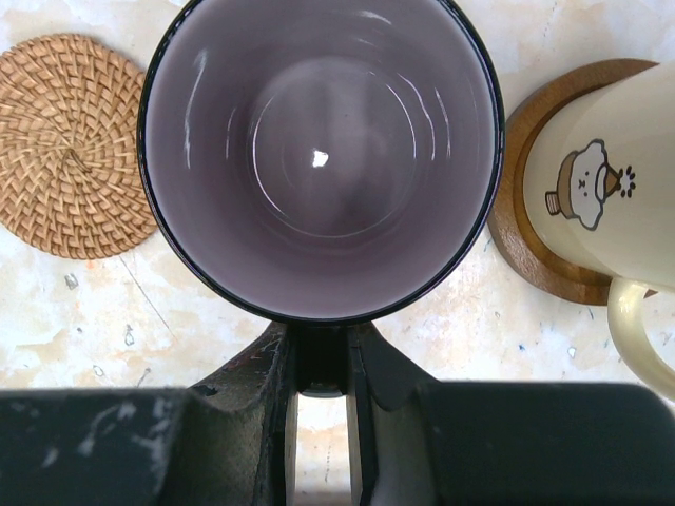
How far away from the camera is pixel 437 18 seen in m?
0.101

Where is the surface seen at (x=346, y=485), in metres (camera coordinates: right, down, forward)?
(0.005, 0.121, 0.218)

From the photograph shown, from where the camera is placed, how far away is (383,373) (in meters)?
0.086

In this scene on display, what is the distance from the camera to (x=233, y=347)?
0.674ft

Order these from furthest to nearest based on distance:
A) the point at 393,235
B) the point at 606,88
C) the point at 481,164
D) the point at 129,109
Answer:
1. the point at 129,109
2. the point at 606,88
3. the point at 393,235
4. the point at 481,164

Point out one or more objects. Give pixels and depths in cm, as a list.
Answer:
- cream cup (591,170): 13.4 cm
- dark wooden coaster (517,233): 18.7 cm
- woven coaster (69,148): 18.4 cm
- purple-grey cup (322,148): 13.3 cm
- worktop (128,317): 20.3 cm

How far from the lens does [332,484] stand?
218 mm

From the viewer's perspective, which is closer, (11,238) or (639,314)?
(639,314)

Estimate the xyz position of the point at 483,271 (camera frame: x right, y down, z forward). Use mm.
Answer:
(71, 7, 200)

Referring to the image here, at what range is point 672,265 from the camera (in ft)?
0.363

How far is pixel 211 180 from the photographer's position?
0.117 m

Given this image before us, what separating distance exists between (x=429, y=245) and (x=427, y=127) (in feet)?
0.123

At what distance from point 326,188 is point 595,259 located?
104 mm

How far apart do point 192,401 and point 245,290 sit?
7.0cm

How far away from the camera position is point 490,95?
0.100m

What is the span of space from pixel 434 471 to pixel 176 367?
19.8 centimetres

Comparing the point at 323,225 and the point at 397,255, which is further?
the point at 323,225

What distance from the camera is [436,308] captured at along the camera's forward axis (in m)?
0.203
